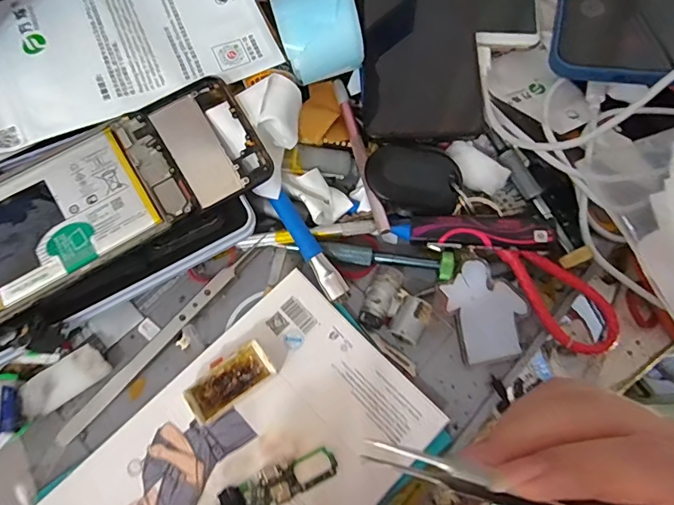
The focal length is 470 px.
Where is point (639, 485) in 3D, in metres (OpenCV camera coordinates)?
(0.096, 0.074, 0.158)

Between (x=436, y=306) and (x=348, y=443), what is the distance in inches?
3.78

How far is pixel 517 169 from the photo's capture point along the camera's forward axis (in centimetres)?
30.7

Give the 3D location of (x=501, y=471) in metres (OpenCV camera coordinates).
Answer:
(0.056, 0.075, 0.165)

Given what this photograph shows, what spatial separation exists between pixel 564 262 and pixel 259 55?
22.8cm

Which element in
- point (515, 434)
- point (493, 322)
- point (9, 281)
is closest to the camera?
point (515, 434)

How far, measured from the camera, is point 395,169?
287 mm

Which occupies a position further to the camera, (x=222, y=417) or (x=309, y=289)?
(x=309, y=289)

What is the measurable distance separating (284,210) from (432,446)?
15.6 centimetres

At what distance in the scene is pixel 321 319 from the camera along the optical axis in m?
0.27

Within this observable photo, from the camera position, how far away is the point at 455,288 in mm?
286

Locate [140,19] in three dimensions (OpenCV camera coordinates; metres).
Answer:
(-0.124, -0.148, 0.288)

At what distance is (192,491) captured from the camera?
23.6cm

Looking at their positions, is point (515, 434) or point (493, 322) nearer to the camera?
point (515, 434)

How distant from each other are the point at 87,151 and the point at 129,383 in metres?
0.13

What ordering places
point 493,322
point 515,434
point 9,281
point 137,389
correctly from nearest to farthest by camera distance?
point 515,434, point 9,281, point 137,389, point 493,322

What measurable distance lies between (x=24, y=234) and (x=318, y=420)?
187 mm

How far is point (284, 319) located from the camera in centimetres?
27.0

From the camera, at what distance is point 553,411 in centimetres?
18.0

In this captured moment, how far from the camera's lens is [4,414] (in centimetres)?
22.8

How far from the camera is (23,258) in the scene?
0.23 m
